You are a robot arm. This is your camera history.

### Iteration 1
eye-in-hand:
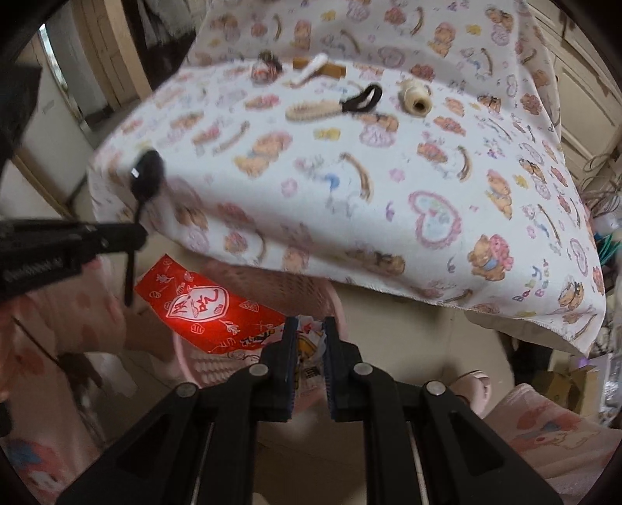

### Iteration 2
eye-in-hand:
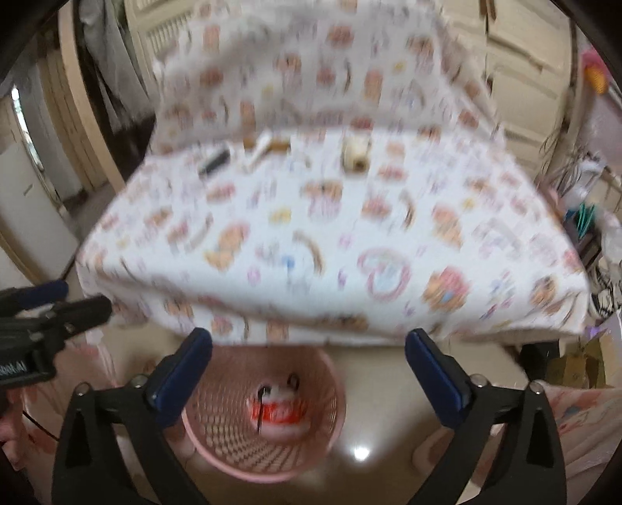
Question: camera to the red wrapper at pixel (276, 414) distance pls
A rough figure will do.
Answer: 427 millimetres

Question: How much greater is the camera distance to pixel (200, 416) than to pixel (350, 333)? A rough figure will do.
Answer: 123 millimetres

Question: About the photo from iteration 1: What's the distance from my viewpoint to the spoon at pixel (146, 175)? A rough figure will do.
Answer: 124 millimetres

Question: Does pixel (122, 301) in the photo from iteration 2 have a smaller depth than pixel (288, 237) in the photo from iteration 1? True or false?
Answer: false

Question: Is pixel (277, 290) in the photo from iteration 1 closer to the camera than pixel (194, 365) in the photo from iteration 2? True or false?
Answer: false

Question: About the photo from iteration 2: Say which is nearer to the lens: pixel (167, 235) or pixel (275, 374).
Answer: pixel (167, 235)

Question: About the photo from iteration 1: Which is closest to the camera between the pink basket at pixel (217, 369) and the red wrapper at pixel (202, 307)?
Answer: the red wrapper

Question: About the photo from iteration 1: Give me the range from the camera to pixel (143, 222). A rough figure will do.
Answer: 211 millimetres

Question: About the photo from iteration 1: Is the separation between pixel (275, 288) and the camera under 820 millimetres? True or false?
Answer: true

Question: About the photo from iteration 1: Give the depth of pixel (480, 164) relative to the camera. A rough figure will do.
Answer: 135 millimetres

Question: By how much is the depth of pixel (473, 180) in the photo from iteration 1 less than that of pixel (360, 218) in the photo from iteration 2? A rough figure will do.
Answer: 45 millimetres

